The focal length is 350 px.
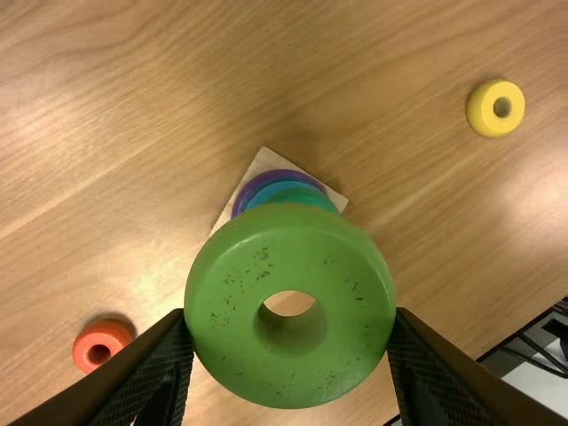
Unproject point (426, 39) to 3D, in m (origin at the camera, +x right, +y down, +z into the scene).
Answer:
(0.121, -0.149, 0.298)

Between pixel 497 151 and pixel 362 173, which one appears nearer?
pixel 362 173

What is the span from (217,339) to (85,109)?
24.4cm

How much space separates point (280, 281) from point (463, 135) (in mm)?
297

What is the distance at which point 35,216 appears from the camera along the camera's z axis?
0.264 meters

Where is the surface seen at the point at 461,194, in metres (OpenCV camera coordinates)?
(0.164, -0.016, 0.325)

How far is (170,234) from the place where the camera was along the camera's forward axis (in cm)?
28.4

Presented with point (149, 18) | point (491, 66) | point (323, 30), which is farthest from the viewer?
point (491, 66)

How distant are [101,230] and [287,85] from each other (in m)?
0.189

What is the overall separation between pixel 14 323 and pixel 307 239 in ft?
0.993

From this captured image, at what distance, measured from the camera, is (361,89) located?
0.295 meters

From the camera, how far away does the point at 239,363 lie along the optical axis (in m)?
0.090

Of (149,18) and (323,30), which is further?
(323,30)

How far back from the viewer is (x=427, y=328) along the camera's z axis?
0.072m

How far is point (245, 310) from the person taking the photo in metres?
0.086

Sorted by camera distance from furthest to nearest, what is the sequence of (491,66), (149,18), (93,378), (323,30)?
1. (491,66)
2. (323,30)
3. (149,18)
4. (93,378)

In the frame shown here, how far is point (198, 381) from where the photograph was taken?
11.98 inches

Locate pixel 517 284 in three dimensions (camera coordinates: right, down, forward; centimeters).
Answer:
(23.6, 7.5, 35.1)

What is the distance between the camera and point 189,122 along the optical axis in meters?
0.274

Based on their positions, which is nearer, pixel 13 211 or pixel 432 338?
pixel 432 338

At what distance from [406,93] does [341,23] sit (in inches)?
3.21

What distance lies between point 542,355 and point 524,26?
1.105ft

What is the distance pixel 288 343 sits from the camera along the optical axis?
0.314 ft
